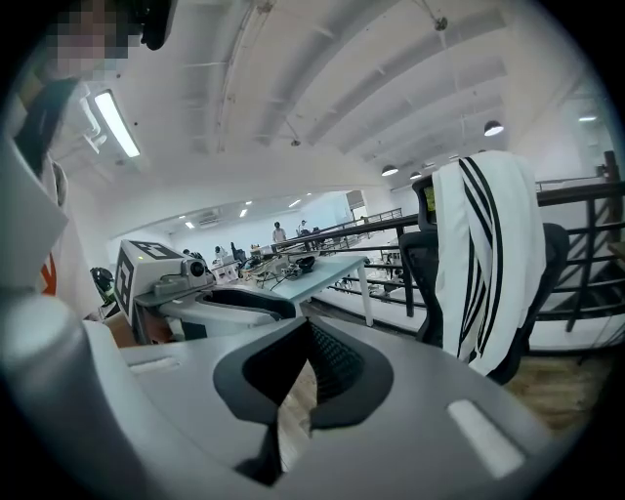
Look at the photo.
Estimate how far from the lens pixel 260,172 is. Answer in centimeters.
322 centimeters
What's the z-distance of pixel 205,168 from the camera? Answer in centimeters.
253 centimeters
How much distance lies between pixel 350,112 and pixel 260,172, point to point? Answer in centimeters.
267 centimeters
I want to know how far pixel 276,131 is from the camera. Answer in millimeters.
2780 millimeters
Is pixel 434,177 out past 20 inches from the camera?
no
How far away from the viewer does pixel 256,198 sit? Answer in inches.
126 inches
